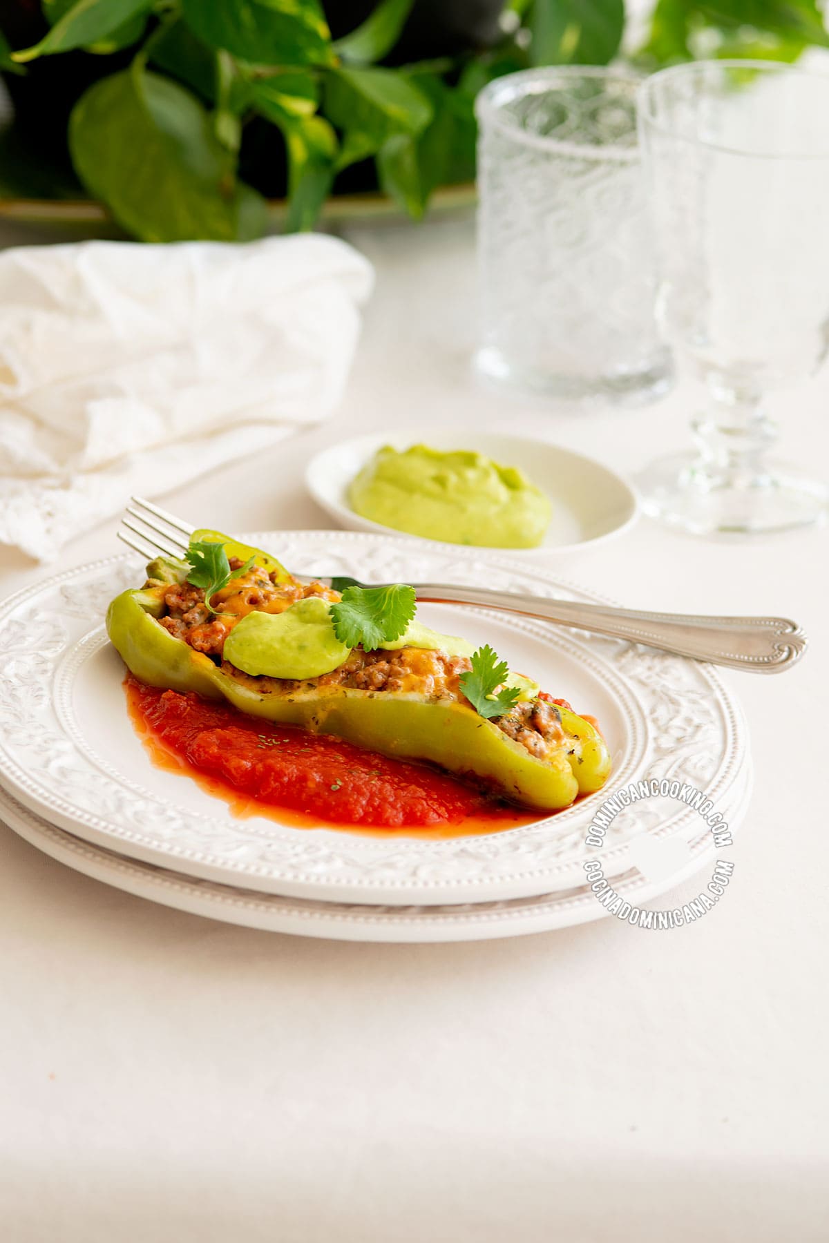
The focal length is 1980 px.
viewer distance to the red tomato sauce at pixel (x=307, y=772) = 18.8 inches
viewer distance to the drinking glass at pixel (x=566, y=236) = 28.6 inches
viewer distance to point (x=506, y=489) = 24.9 inches
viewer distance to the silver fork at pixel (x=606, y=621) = 21.3 inches
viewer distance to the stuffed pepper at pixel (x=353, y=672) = 19.8 inches
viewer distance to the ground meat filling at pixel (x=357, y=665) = 19.9 inches
